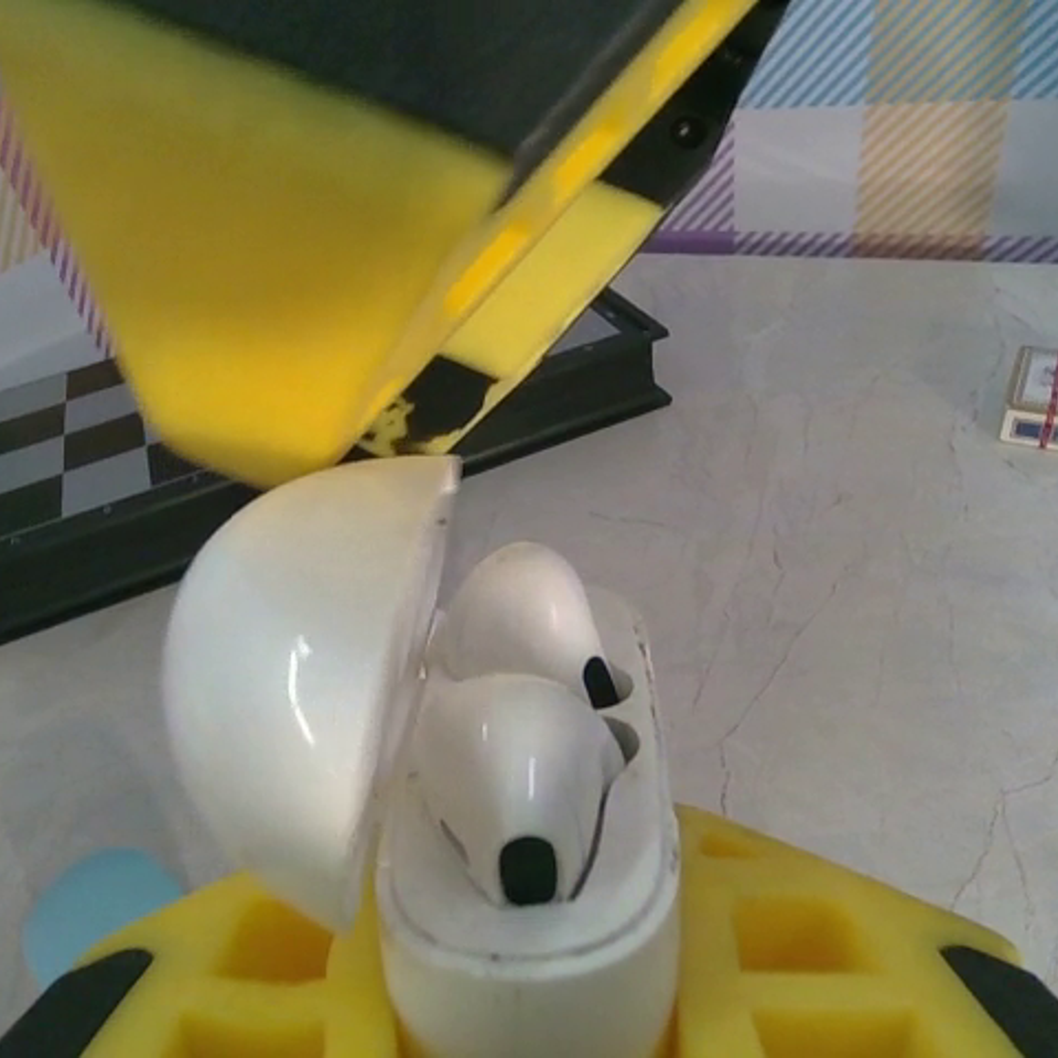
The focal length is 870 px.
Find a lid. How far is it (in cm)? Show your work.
Position in the image: (307, 605)
Edges: (252, 870), (330, 470)
Size in pixels = √((330 − 252)² + (870 − 470)²) = 408 px
True size ≈ 2.9 cm
Distance = focal length × true size / size in pixels = 870 × 2.9 / 408 = 6.2 cm
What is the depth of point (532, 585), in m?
0.07
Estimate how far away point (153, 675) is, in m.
0.36
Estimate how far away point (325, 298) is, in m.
0.06
